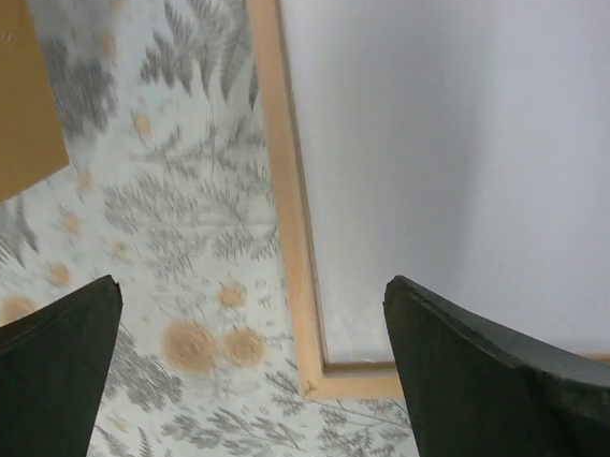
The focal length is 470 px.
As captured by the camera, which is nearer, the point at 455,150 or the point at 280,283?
the point at 455,150

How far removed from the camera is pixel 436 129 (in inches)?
11.05

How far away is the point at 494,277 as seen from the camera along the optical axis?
0.290 meters

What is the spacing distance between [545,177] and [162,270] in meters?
0.247

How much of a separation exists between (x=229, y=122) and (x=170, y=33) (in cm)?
7.1

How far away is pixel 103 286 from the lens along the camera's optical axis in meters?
0.130

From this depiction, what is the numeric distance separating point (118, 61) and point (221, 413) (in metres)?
0.260

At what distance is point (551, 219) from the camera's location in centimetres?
27.9

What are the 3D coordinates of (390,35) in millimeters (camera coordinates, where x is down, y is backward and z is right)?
(-112, -276, 49)

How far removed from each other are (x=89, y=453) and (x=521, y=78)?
0.407 metres

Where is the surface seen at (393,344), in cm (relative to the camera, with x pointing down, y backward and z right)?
(3.5, -14.4, 2.6)

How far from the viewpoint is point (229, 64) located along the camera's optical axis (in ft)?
0.959

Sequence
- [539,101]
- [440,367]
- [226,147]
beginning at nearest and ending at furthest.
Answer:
[440,367], [539,101], [226,147]

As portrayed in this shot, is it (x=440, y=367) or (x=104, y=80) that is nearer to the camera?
(x=440, y=367)

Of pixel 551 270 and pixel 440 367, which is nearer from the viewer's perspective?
pixel 440 367

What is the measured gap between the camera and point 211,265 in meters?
0.316

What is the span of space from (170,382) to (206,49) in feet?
0.777

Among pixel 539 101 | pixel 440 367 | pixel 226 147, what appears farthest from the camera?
pixel 226 147

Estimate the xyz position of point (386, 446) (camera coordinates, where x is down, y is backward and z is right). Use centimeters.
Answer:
(14.7, -31.8, 5.4)

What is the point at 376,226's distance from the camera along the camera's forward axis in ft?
0.966

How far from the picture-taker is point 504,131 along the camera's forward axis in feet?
0.903

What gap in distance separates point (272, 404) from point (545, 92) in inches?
10.17

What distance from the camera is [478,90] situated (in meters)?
0.274
